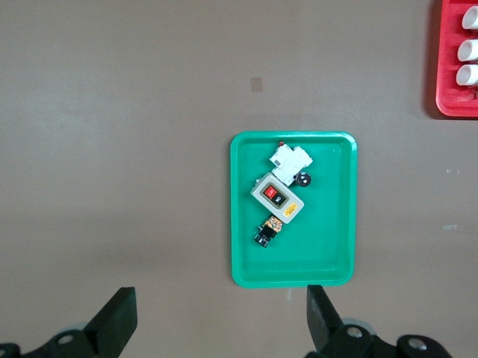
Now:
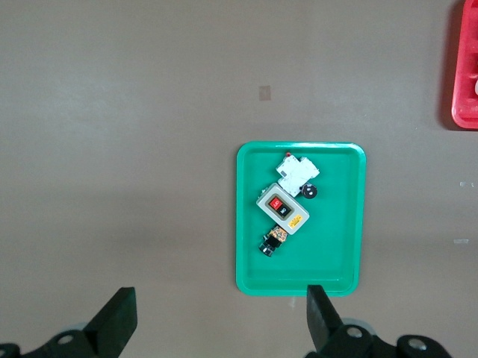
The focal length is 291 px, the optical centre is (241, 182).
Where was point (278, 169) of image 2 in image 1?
[272, 159]
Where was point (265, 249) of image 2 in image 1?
[261, 240]
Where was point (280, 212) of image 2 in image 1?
[275, 200]
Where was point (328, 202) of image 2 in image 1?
[322, 191]
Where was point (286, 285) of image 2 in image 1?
[282, 276]
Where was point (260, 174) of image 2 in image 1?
[254, 164]
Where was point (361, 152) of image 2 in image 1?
[352, 141]
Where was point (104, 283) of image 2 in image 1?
[94, 282]
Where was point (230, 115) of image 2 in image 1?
[223, 106]
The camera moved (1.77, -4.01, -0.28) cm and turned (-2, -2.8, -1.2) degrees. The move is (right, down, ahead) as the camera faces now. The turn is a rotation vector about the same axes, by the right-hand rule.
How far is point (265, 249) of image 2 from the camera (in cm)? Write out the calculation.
Same point in image 1: (261, 240)
Lens distortion: small
Corrected for the turn = (261, 240) rotated by (2, 2.8, 1.2) degrees = (274, 230)
Parallax in y = 230 - 249 = -19 px
Pixels from centre = 230 - 182 = 48 px
Depth = (focal length · move down - pixels from centre · move ahead) / parallax = (291 · (-4.01) - 48 · (-0.28)) / (-19) = (-1166.91 - (-13.44)) / (-19) = -1153.47 / (-19) = 60.7 cm
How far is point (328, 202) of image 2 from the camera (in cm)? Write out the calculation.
Same point in image 1: (322, 191)
Lens distortion: small
Corrected for the turn = (322, 191) rotated by (2, 2.8, 1.2) degrees = (337, 183)
Parallax in y = 183 - 202 = -19 px
Pixels from centre = 183 - 182 = 1 px
Depth = (focal length · move down - pixels from centre · move ahead) / parallax = (291 · (-4.01) - 1 · (-0.28)) / (-19) = (-1166.91 - (-0.28)) / (-19) = -1166.63 / (-19) = 61.4 cm
